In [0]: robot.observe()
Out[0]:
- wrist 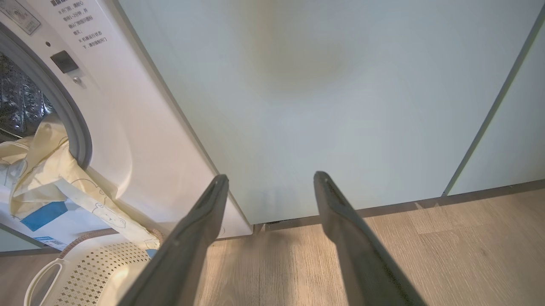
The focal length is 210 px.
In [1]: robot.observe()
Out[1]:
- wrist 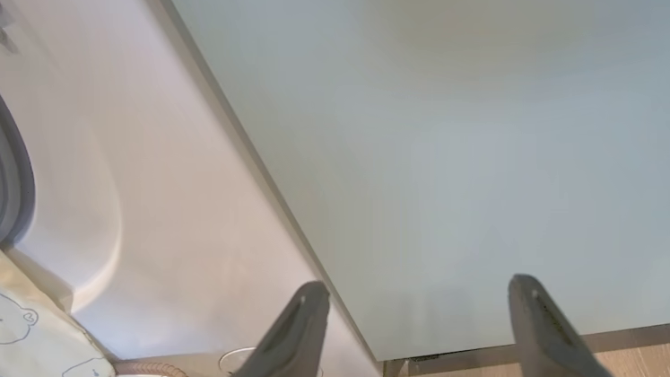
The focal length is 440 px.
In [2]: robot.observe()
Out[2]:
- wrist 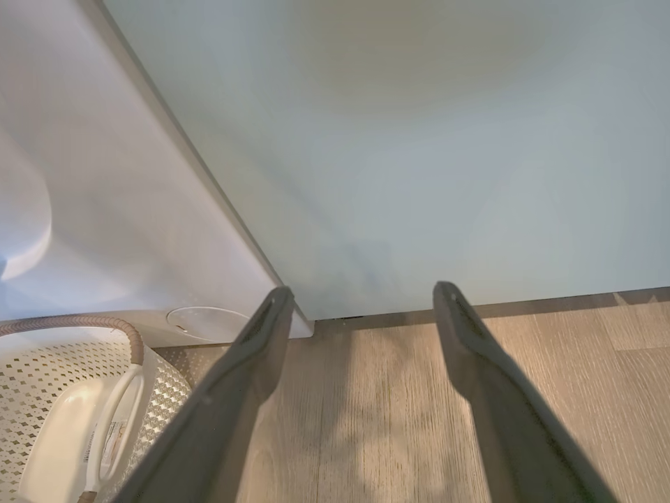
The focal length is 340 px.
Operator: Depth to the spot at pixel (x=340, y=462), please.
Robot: 395 millimetres.
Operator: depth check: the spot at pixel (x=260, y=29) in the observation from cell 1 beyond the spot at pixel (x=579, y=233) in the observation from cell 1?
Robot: No.
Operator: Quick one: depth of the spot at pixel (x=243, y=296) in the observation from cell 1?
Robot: 395 millimetres.
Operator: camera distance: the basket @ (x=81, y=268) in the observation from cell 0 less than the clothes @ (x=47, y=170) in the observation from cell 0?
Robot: No.
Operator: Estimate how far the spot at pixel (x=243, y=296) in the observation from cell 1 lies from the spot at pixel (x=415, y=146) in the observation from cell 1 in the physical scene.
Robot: 216 millimetres.
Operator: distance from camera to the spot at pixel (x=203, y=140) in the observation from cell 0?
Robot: 295 millimetres.
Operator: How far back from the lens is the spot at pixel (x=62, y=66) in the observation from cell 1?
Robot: 267 millimetres.
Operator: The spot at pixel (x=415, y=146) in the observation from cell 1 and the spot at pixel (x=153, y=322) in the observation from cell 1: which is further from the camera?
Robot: The spot at pixel (x=153, y=322) in the observation from cell 1.
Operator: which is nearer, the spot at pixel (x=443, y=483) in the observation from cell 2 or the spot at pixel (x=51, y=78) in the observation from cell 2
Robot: The spot at pixel (x=51, y=78) in the observation from cell 2.
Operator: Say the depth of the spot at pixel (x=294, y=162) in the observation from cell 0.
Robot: 338 millimetres.
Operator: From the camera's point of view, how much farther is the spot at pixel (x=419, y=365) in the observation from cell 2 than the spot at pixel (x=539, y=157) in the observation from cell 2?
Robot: 226 millimetres.
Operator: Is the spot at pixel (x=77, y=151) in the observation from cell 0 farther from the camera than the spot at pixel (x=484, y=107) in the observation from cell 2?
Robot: Yes.
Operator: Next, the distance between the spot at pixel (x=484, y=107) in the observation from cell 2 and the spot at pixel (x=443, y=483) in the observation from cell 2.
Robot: 383 millimetres.
